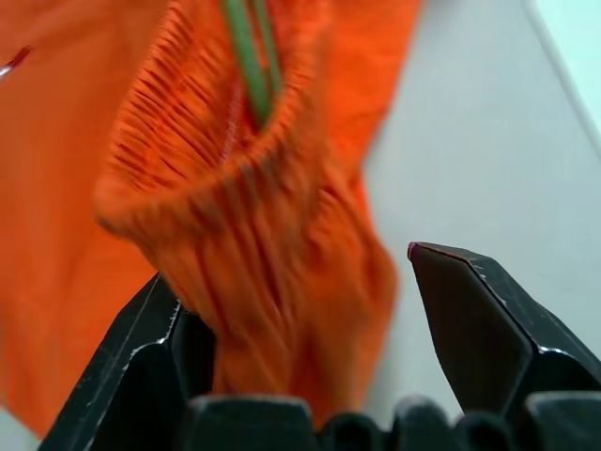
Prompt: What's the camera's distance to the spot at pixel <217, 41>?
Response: 8.3 cm

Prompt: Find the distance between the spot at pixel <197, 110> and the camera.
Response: 7.8 cm

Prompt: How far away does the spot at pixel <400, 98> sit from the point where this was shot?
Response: 17.8 cm

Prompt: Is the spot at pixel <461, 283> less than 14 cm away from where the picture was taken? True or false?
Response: True

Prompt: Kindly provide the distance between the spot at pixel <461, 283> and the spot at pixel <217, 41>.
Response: 7.4 cm

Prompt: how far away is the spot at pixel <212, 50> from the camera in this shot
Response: 8.2 cm

